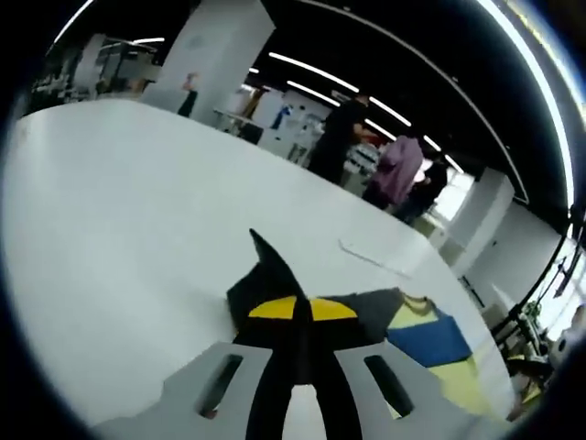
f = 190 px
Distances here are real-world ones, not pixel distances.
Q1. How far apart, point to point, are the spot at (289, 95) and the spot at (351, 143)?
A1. 5.0 metres

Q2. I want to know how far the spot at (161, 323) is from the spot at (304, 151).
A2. 2.3 metres

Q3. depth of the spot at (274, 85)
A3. 5.1 metres

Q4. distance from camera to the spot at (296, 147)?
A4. 2.2 metres

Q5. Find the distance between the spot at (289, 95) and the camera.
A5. 5.5 metres

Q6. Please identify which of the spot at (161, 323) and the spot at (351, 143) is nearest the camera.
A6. the spot at (161, 323)

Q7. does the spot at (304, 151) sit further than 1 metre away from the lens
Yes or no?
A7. yes

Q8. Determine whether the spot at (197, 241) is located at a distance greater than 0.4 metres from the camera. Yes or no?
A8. no

